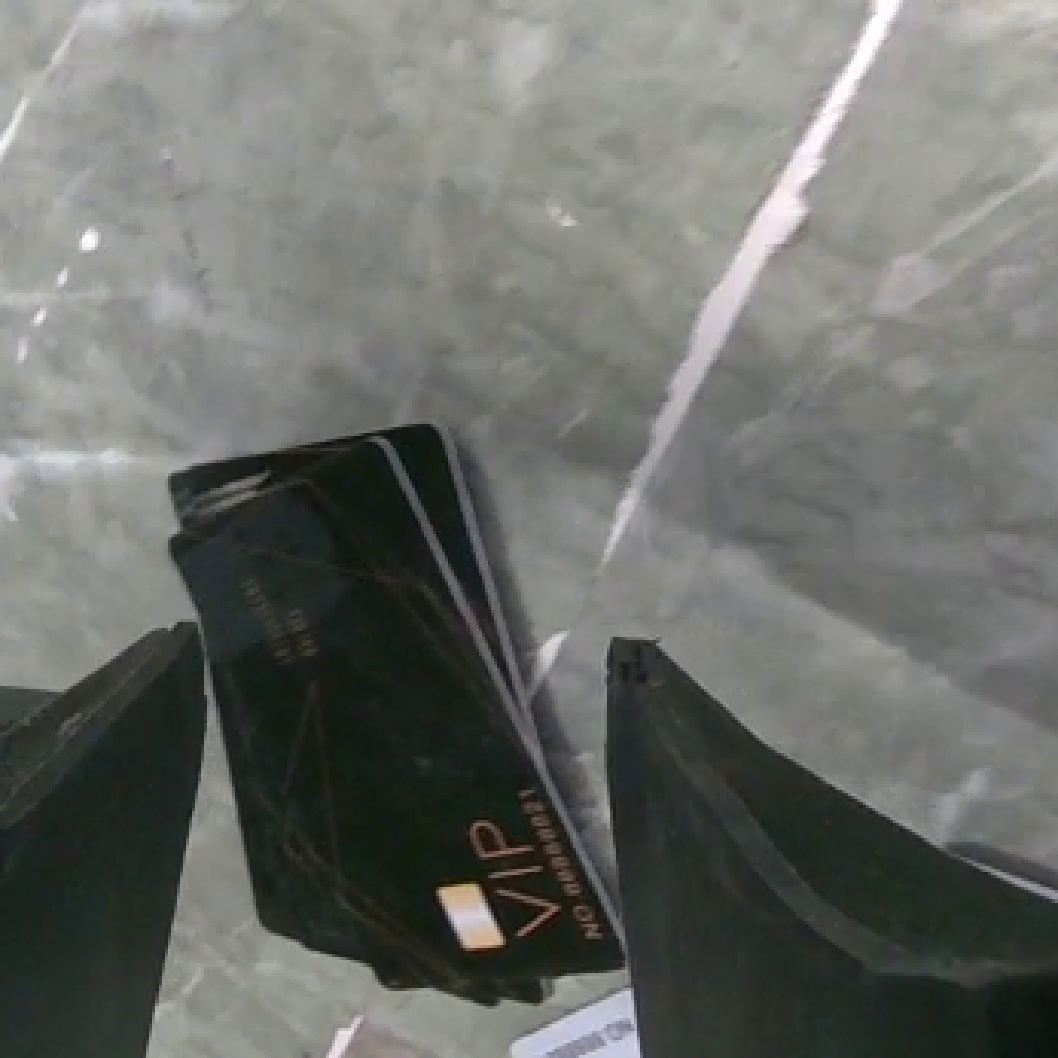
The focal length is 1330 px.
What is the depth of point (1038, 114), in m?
0.132
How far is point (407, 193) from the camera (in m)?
0.178
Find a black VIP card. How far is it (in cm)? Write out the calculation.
Pixel: (410, 849)
Endpoints: (269, 459), (464, 995)
Size in pixels = sqrt((464 - 269)^2 + (995 - 459)^2) = 570 px
Physical size ≈ 9.3 cm
Distance = focal length * physical size / size in pixels = 1330 * 9.3 / 570 = 21.7 cm
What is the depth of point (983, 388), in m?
0.143
